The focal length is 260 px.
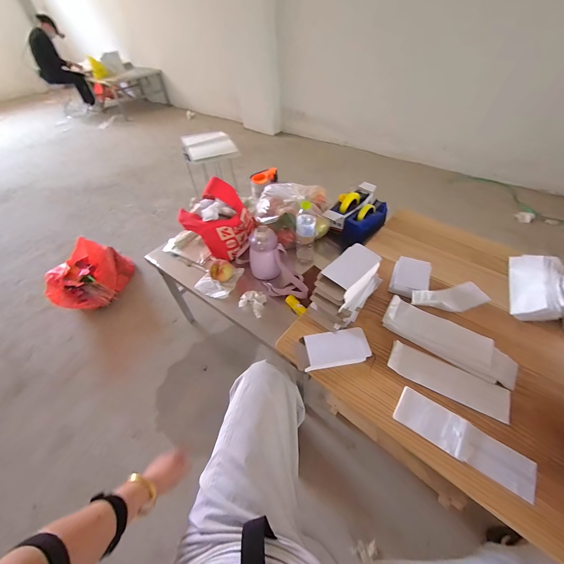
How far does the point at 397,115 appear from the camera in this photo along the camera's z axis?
2.31 meters

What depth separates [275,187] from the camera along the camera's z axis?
104.3cm

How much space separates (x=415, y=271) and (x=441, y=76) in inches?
90.04

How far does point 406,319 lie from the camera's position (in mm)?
697

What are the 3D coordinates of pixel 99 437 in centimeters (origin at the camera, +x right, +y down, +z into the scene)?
(-73.2, 62.4, 105.7)

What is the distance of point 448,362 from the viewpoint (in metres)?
0.64

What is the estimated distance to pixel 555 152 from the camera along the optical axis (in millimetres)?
1892

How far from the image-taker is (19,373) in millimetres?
1277

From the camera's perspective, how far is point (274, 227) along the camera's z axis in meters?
1.00

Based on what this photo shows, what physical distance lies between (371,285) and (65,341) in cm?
163.5

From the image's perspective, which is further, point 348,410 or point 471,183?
point 471,183

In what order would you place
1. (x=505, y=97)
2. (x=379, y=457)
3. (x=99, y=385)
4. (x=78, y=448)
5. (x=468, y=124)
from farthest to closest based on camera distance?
(x=468, y=124), (x=505, y=97), (x=99, y=385), (x=78, y=448), (x=379, y=457)

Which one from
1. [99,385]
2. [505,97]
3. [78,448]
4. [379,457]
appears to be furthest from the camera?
[505,97]

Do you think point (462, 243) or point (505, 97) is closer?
point (462, 243)

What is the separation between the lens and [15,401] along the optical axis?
1230mm

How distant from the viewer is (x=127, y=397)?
1.14m

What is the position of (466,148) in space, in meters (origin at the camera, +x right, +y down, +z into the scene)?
(1.555, -1.129, 2.225)

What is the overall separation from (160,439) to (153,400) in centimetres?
16.3

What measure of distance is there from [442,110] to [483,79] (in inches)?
11.61

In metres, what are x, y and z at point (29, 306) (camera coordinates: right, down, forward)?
(-1.591, 0.152, 1.662)

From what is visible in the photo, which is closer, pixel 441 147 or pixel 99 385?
pixel 99 385

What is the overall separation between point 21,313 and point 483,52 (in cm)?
354.8

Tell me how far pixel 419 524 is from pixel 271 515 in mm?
688
